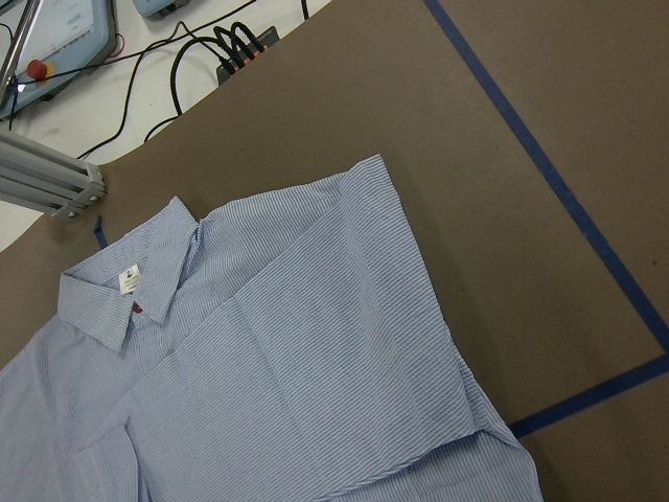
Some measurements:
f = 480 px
- Which sits further from the lens, point (280,273) or point (605,130)?
- Point (280,273) lies farther out.
- Can you tell how far point (171,252) is from the camera?
- The depth is 46.0 centimetres.
- Depth order question: does point (281,228) come after point (408,452) going away from the camera? Reply YES or NO.
- YES.
- What's the distance to point (281,219) from the camera position?
- 42.6 centimetres or so.
